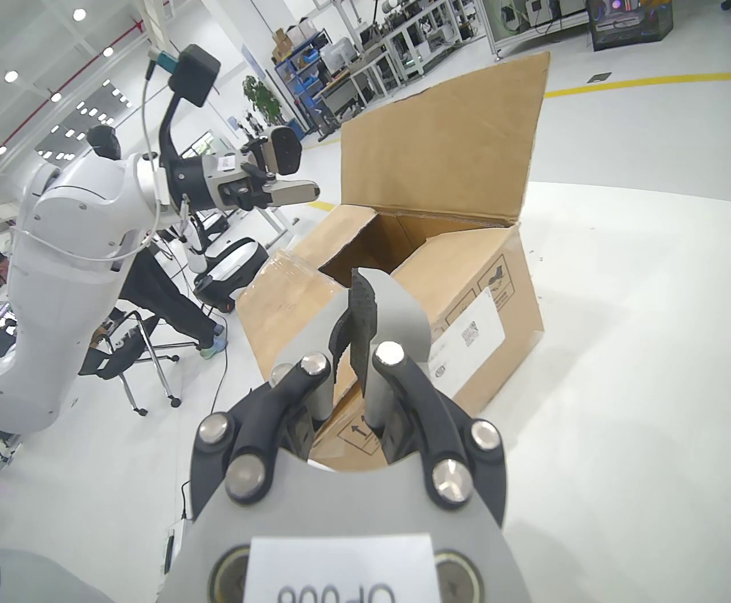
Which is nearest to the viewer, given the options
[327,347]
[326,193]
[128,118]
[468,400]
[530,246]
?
[327,347]

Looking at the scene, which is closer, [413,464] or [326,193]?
[413,464]

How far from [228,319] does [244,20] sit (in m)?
5.432

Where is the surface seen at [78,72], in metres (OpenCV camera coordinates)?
(-4.847, -3.912, 4.202)

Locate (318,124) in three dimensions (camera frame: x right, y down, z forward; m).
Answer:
(-0.738, -3.232, 5.081)

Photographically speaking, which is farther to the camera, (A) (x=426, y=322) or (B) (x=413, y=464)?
(A) (x=426, y=322)

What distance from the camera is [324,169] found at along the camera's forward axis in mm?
3718

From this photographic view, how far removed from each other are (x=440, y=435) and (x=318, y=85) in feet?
20.262

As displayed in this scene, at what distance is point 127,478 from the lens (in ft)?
5.199

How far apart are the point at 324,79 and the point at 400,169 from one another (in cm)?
584.8

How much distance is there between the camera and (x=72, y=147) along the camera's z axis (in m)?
4.492

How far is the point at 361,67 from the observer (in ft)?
14.490

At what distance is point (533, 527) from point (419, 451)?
0.246 metres

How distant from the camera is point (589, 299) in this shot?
0.293 meters

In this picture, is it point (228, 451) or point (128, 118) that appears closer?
point (228, 451)

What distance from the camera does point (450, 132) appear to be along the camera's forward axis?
249mm

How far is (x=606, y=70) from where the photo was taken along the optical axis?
5.183ft

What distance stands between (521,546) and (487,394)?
12.4cm

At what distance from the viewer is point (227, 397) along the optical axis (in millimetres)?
1614

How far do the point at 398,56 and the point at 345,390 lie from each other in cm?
544.9

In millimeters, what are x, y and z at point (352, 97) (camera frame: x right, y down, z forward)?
(-84, -3545, 4772)

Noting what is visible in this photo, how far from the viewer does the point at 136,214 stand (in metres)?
0.263

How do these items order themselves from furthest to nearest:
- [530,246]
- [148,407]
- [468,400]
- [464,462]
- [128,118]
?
1. [128,118]
2. [148,407]
3. [530,246]
4. [468,400]
5. [464,462]
